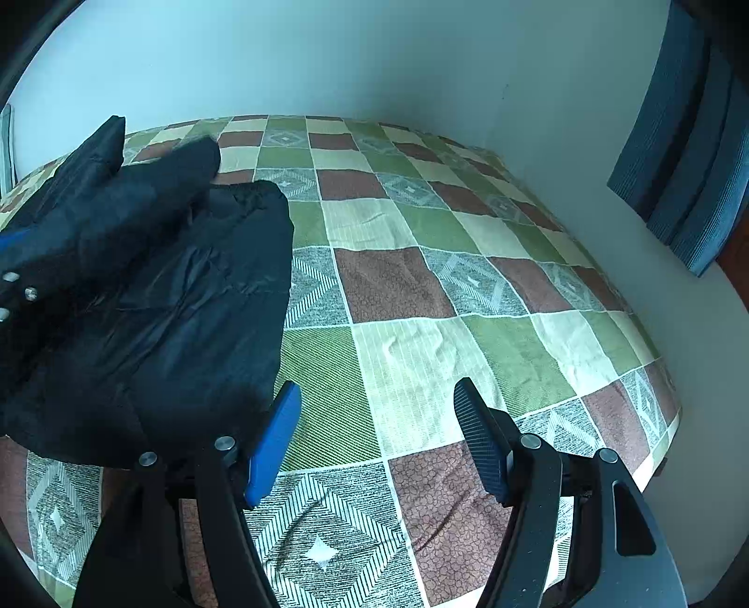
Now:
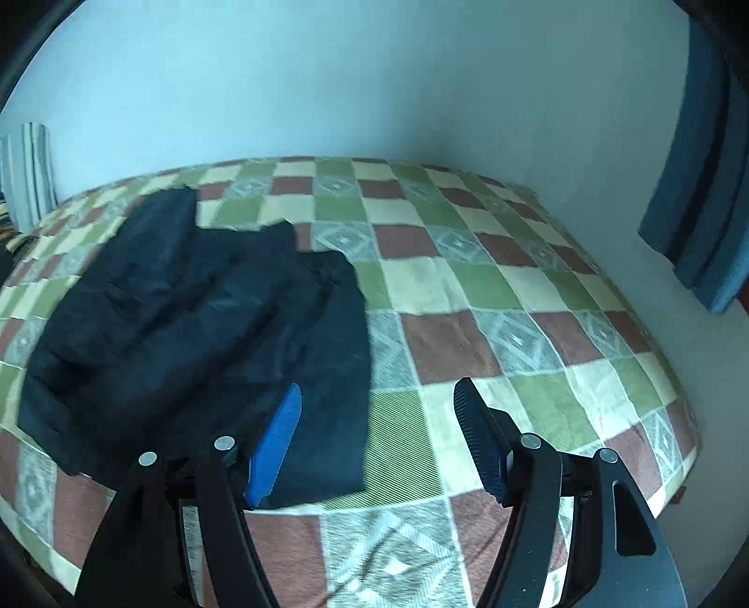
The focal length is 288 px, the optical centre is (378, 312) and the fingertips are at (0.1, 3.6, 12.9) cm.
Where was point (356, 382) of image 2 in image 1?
[267, 309]
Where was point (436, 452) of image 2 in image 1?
[369, 402]
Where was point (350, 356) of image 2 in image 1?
[260, 277]
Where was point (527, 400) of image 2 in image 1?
[486, 344]
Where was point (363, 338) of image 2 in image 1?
[284, 264]
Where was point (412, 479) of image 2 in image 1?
[340, 436]
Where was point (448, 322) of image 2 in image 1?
[392, 259]
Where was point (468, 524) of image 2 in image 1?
[417, 497]
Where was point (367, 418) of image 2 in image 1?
[280, 354]
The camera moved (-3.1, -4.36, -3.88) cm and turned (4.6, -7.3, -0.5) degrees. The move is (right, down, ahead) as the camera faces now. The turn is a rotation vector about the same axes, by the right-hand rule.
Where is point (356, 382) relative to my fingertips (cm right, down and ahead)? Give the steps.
In image 1: (267, 309)
Lens distortion: small
Without the rotation = (267, 309) rotated by (-4.6, 7.3, 0.5) degrees = (307, 331)
Disparity in y = 331 - 382 = -51 px
Pixels from centre = 331 - 312 = 19 px
Depth = (focal length · move down - pixels from centre · move ahead) / disparity = (288 · (-4.36) - 19 · (-3.88)) / (-51) = (-1255.68 - (-73.72)) / (-51) = -1181.96 / (-51) = 23.2 cm
Right of the camera = (x - centre x) · depth / focal length = (356 - 378) · 23.2 / 288 = -1.8 cm
Down from the camera = (y - centre y) · depth / focal length = (382 - 312) · 23.2 / 288 = 5.6 cm
Offset = (right, down, depth) - fingertips = (-1.8, 5.6, 23.2) - (0.1, 3.6, 12.9) = (-1.9, 2.0, 10.3) cm
Would closing now pinch that exact spot? no
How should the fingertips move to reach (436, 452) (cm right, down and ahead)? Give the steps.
In image 1: (369, 402)
Lens distortion: too large to triangulate
Depth by eye ≈ 22.0 cm
Right of the camera ≈ 4.9 cm
Down from the camera ≈ 11.9 cm
Offset = (right, down, depth) - fingertips = (4.9, 11.9, 22.0) - (0.1, 3.6, 12.9) = (4.8, 8.3, 9.1) cm
Would closing now pinch that exact spot? no
